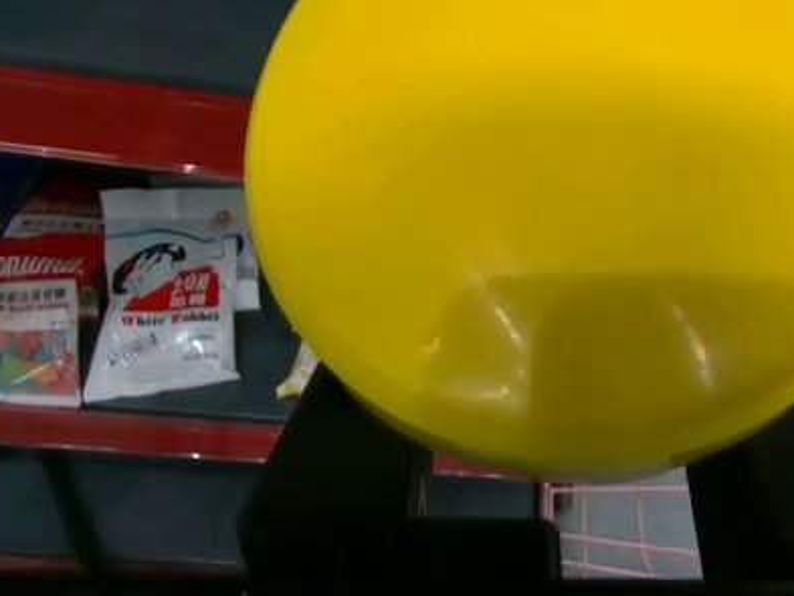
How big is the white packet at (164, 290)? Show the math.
Physical span ≈ 17.5 cm
Edge pixels: (160, 389), (167, 220)
Apparent span = √((167 - 160)² + (389 - 220)²) = 169 px
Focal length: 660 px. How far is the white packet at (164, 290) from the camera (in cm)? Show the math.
Depth = focal length · physical span / apparent span = 660 · 17.5 / 169 = 68.3 cm
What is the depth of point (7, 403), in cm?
61.4
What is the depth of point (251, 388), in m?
0.656
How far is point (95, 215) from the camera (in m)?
0.708
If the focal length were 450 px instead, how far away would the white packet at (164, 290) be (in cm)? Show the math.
Depth = focal length · physical span / apparent span = 450 · 17.5 / 169 = 46.6 cm
